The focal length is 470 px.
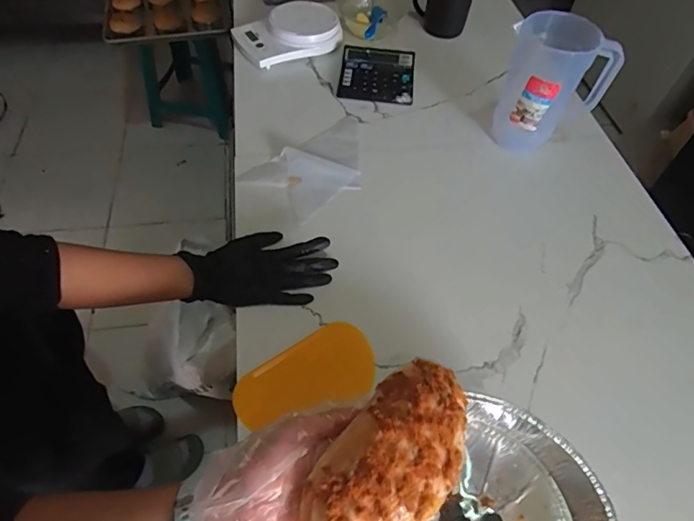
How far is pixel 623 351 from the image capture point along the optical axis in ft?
1.84

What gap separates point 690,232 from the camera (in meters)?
1.44

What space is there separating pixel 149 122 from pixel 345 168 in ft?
5.36

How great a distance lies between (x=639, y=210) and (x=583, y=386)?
0.974ft

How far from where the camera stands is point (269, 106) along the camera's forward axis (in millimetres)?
775

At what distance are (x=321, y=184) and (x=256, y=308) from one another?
0.22m

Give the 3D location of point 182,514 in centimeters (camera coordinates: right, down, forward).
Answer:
(-10.8, 16.7, 31.1)

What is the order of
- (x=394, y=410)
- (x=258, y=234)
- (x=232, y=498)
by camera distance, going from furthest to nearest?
(x=258, y=234), (x=394, y=410), (x=232, y=498)

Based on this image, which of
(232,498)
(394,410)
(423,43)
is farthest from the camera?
(423,43)

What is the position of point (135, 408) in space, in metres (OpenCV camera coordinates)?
(-0.564, 0.393, 1.259)

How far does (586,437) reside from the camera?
0.54 m

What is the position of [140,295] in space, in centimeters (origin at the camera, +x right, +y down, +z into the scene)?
(-21.2, 3.5, 48.7)

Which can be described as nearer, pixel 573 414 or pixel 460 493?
pixel 460 493

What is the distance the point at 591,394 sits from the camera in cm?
54.8

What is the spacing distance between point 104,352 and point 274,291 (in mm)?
987

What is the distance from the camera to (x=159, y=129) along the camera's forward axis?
191.7 centimetres

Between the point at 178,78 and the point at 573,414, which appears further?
the point at 178,78

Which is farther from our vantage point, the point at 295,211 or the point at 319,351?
the point at 295,211

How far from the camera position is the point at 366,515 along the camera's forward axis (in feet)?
0.96

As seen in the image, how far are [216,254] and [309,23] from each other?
520 mm

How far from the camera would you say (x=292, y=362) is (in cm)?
51.2

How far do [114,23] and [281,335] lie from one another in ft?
4.61

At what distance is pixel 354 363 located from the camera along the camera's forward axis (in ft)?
1.72
